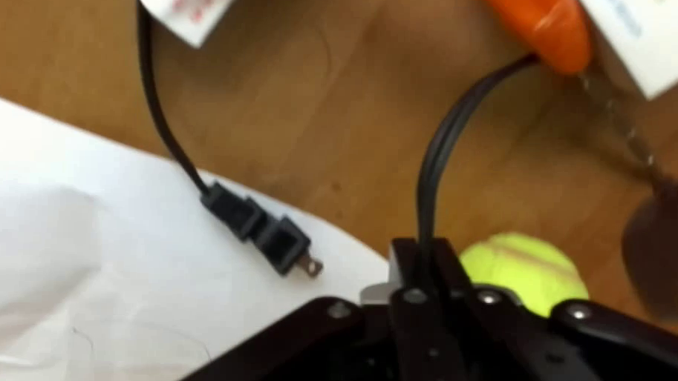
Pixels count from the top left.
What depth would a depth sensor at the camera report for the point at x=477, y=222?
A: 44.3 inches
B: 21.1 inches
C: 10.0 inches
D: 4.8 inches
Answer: C: 10.0 inches
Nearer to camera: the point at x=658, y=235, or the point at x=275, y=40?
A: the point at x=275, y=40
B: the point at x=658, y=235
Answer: A: the point at x=275, y=40
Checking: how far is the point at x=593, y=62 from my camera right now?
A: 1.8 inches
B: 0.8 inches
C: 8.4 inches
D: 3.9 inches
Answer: C: 8.4 inches
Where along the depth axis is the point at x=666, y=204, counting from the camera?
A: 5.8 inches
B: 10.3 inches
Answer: B: 10.3 inches
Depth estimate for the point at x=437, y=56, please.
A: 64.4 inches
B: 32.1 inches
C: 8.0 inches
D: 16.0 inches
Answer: C: 8.0 inches
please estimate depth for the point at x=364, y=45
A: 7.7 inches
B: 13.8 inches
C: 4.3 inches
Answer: A: 7.7 inches
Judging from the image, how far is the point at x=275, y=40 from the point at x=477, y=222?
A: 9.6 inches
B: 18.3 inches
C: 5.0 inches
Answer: C: 5.0 inches
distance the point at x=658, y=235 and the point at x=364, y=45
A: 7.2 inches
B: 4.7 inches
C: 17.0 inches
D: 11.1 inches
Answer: A: 7.2 inches
